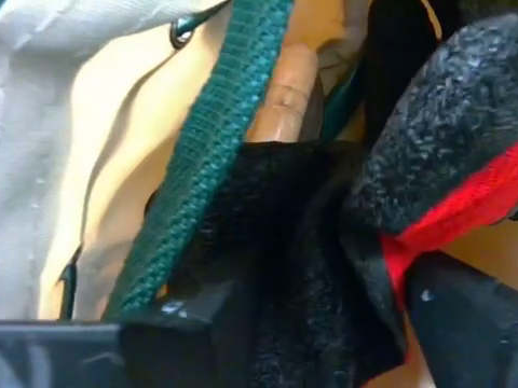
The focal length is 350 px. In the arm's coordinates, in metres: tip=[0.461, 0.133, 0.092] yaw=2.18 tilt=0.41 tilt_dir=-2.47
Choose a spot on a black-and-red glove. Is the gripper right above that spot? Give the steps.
Black-and-red glove: at (472, 140)
Going straight down, the gripper lands at: (333, 257)
Offset right in the picture ≈ 0.027 m
Offset up in the picture ≈ 0.029 m
Picture right, in the arm's axes = (cos(yaw), sin(yaw)) = (cos(2.18), sin(2.18)) = (-0.572, 0.820)
Picture up, in the arm's axes = (-sin(yaw), cos(yaw)) = (-0.820, -0.572)
Move = offset right × picture right + offset up × picture up = 0.027 × (-0.572, 0.820) + 0.029 × (-0.820, -0.572) = (-0.039, 0.006) m
New position = tip + move = (0.461, 0.133) + (-0.039, 0.006) = (0.422, 0.139) m
Distance to move = √((-0.039)² + 0.006²) = 0.039 m
Lined up (within 0.02 m)? 0.039 ≥ 0.02, so no
